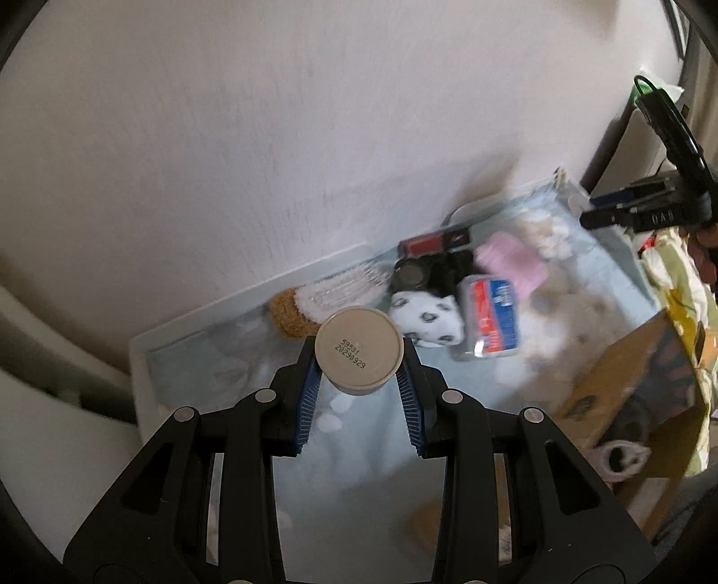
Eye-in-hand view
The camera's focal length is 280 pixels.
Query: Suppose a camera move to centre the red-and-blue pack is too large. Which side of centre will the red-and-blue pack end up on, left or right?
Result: left
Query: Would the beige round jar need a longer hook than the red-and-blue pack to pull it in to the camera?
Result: no
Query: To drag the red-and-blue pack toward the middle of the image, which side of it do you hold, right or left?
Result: left
